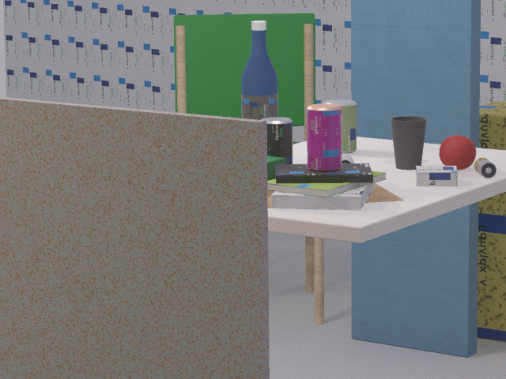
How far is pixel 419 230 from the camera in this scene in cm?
497.5

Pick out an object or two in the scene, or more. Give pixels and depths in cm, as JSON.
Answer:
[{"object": "cup", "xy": [408, 140], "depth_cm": 383.6}, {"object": "book", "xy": [315, 177], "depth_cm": 349.5}]

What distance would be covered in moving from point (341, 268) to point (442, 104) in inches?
48.81

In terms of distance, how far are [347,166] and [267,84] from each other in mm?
375

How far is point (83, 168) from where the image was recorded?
10.495ft

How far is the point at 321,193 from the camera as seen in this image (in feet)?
11.284

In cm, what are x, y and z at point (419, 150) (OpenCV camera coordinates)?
(34.3, -8.1, 385.0)

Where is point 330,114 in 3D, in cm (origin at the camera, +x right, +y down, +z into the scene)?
(14.6, -14.2, 350.3)

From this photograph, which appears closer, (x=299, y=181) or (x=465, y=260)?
(x=299, y=181)

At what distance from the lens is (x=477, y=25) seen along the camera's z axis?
4.819 meters

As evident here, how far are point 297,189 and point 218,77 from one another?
2133mm

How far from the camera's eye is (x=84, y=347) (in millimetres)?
3263

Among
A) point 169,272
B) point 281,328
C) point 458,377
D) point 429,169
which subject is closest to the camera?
point 169,272

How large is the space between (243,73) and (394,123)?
334 mm

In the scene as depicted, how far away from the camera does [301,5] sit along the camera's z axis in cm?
757.0

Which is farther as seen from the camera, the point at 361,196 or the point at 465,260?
the point at 465,260

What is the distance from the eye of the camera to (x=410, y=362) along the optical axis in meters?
4.926

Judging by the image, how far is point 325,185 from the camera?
3.478 metres
